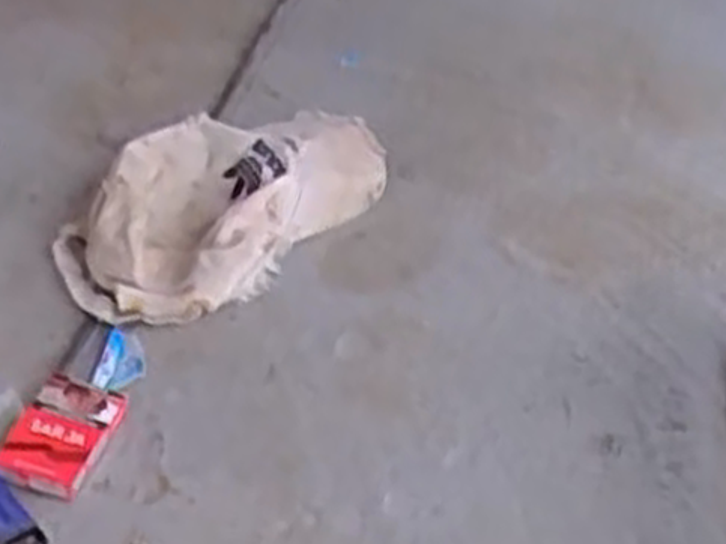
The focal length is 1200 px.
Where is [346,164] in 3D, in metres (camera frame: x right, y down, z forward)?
(-0.013, -0.094, 1.079)

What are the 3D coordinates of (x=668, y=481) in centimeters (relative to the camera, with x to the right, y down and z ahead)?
(20.6, 14.2, 78.9)

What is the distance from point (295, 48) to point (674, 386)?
608mm

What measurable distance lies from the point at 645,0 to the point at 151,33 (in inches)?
20.46

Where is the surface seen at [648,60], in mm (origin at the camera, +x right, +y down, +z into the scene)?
(289, -214, 1209)

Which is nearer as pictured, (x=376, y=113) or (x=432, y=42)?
(x=376, y=113)

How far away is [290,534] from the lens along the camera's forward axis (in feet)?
2.502

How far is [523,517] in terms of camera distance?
765 mm

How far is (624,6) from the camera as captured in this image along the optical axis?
1275mm

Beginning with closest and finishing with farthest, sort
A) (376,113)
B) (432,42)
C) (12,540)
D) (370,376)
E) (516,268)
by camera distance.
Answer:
1. (12,540)
2. (370,376)
3. (516,268)
4. (376,113)
5. (432,42)

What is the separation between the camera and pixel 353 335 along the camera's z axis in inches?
35.86

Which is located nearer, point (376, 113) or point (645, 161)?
point (645, 161)

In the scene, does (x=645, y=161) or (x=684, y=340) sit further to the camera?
(x=645, y=161)

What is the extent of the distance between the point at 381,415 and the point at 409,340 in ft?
0.268

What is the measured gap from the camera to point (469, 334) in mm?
903

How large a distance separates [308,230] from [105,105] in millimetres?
328

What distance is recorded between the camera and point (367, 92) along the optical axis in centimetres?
119.7

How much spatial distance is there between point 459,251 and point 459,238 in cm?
1.6

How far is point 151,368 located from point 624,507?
0.360 meters

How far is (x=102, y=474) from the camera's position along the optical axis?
0.827 metres

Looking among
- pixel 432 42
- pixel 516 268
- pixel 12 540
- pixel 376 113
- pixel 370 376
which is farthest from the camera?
pixel 432 42

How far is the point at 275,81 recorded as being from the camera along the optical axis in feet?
4.079

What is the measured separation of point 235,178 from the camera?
42.18 inches
